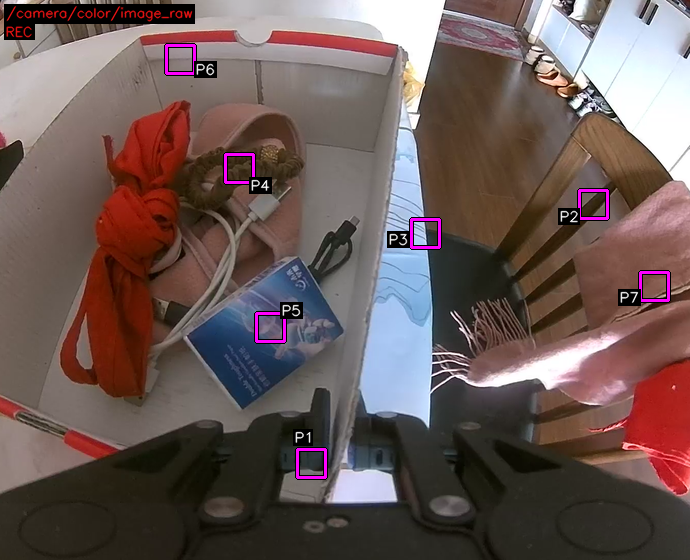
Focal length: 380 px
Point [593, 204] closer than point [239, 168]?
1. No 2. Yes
1

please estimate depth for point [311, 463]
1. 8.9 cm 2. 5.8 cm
1

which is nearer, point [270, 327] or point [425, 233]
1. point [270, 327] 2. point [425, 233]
1

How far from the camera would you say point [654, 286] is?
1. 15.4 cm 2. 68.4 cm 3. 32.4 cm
3

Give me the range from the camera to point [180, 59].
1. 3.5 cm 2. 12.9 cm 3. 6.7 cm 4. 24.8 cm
4

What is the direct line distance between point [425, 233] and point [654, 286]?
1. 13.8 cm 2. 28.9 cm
2

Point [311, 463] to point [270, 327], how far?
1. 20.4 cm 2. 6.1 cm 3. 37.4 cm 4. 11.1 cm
4

